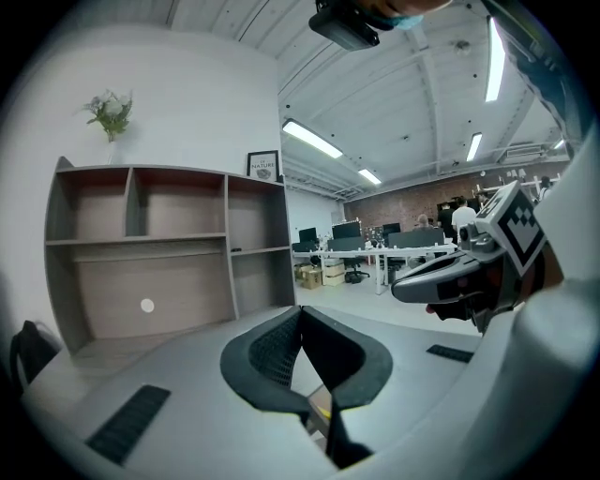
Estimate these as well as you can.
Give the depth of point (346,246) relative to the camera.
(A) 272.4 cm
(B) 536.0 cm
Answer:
A
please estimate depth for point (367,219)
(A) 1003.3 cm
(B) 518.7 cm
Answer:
B
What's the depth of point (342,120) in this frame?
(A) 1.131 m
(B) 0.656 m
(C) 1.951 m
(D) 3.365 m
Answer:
C
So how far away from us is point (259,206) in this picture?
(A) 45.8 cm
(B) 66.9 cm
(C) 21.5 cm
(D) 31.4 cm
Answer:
B
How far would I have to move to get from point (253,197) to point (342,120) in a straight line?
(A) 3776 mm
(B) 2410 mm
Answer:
B
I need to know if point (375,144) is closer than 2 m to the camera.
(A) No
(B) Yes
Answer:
A
